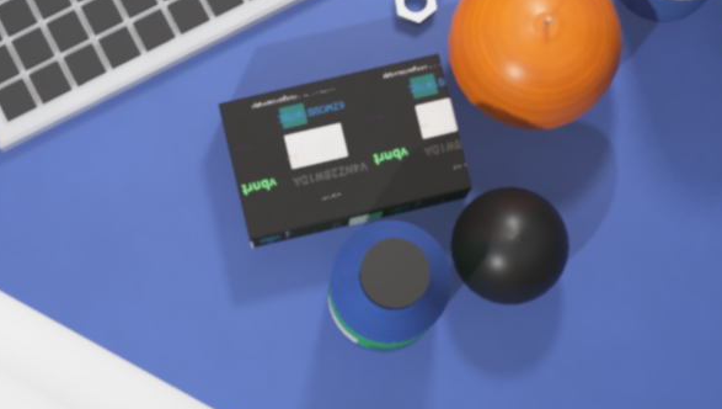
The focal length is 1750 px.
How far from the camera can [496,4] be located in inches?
32.14

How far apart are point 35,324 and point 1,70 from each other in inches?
17.87

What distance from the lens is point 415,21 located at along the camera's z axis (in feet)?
2.879

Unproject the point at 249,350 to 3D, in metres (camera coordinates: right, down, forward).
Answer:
(-0.055, 0.072, 0.861)

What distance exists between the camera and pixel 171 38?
865 millimetres

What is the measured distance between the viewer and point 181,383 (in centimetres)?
85.8

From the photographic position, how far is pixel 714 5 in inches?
35.14

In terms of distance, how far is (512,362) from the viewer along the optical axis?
0.864 m

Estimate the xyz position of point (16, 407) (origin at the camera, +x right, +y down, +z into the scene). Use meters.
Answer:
(-0.081, 0.048, 0.413)

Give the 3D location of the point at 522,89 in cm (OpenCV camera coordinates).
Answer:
(7.5, -5.3, 81.6)

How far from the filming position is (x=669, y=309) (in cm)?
87.0

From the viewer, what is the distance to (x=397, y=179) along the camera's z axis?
2.750ft

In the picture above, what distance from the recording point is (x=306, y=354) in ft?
2.827
